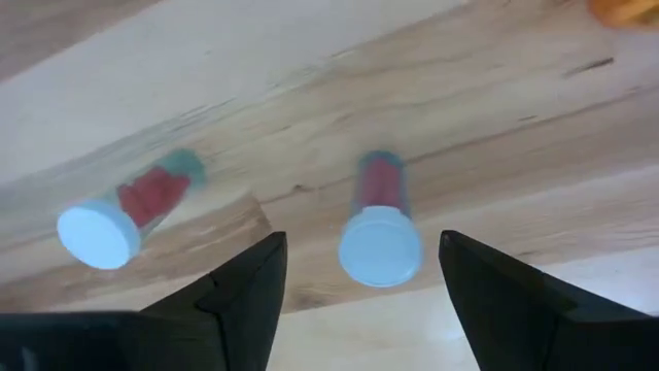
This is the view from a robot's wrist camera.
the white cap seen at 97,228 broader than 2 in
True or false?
False.

